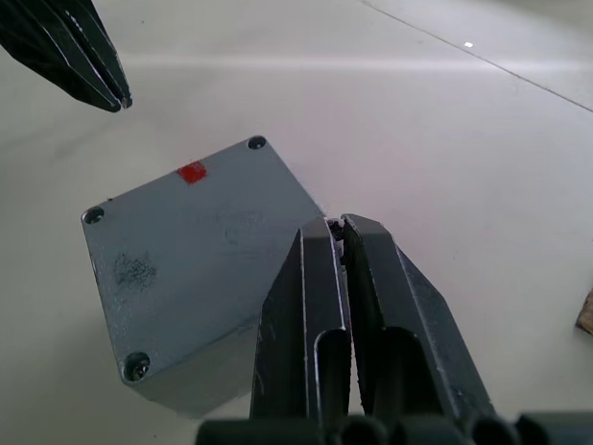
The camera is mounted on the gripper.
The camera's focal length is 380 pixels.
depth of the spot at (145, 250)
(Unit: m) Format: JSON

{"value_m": 0.123}

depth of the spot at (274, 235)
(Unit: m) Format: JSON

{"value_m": 0.123}

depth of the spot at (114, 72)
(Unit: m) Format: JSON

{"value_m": 0.158}

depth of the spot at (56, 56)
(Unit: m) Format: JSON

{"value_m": 0.141}

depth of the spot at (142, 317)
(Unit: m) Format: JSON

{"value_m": 0.109}

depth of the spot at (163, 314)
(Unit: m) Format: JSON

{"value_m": 0.109}

